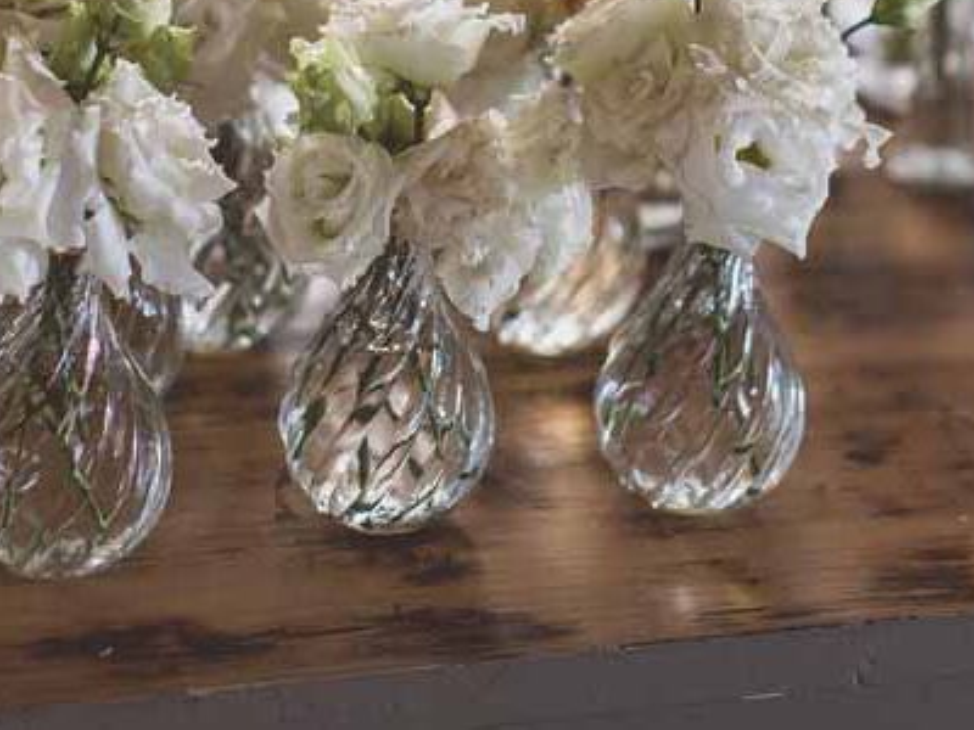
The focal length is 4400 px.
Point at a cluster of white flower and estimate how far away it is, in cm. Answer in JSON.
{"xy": [422, 159], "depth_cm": 130.2}
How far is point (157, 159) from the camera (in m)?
1.265
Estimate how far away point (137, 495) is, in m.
1.325
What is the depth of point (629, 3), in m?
1.325
